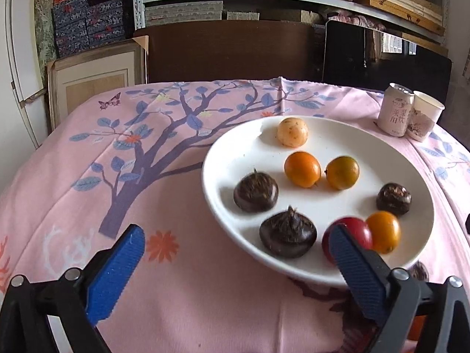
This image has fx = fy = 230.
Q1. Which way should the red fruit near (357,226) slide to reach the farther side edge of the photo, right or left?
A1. left

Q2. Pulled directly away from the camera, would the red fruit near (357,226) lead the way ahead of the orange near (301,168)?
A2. no

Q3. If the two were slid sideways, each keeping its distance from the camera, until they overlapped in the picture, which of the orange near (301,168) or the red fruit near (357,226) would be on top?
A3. the red fruit

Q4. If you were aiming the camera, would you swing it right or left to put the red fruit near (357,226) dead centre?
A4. right

